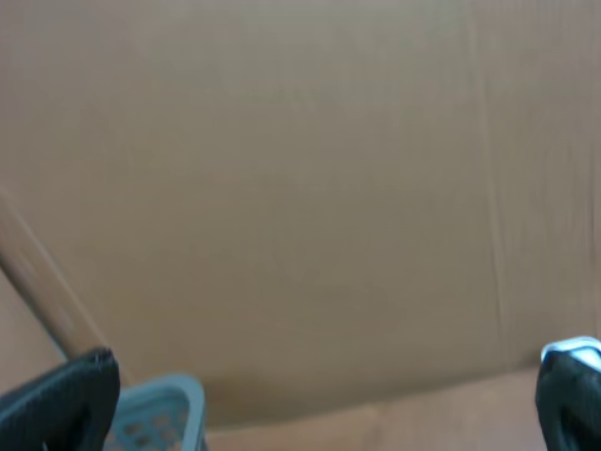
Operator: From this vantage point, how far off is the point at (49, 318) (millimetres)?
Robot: Maybe 712 millimetres.
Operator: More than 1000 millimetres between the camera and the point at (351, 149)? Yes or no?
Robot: no
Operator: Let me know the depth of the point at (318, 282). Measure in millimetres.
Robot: About 626 millimetres from the camera.
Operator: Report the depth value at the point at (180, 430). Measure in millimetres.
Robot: Close to 521 millimetres.
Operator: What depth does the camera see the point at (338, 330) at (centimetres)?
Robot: It's roughly 66.5 centimetres from the lens.
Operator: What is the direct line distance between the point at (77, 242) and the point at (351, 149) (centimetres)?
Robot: Roughly 43.7 centimetres.
